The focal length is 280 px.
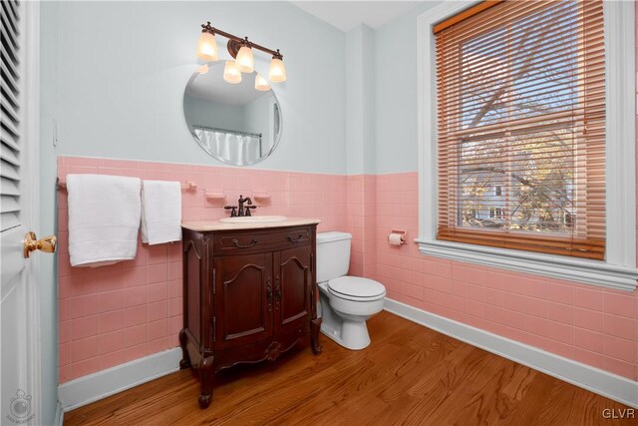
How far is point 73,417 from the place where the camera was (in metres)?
1.33

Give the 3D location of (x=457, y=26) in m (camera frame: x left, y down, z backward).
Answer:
(-0.99, -1.34, -2.04)

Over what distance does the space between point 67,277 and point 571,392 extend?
8.60ft

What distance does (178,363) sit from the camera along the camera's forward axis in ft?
5.57

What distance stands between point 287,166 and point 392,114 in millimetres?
1025

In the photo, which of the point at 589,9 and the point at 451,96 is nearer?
the point at 589,9

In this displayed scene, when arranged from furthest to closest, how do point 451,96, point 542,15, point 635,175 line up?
1. point 451,96
2. point 542,15
3. point 635,175

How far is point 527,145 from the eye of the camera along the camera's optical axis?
1729 mm

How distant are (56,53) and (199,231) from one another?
1043 millimetres

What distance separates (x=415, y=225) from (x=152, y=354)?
1.98 m

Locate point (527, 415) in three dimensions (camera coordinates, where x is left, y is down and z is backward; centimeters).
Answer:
(-98, 95, -133)

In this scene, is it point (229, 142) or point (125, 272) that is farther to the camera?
point (229, 142)

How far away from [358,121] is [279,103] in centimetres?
75

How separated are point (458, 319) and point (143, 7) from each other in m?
2.79

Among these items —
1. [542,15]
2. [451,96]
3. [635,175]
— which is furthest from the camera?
[451,96]

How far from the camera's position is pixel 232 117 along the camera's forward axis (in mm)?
1900

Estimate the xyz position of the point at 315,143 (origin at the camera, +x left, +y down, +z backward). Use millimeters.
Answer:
(29, -580, -2361)

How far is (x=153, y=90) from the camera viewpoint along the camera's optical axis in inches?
62.9

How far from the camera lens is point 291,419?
4.33 ft

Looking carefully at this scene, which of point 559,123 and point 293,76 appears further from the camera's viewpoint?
point 293,76

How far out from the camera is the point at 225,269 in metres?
1.42

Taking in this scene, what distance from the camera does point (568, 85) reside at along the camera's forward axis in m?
1.57

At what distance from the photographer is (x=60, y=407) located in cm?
134
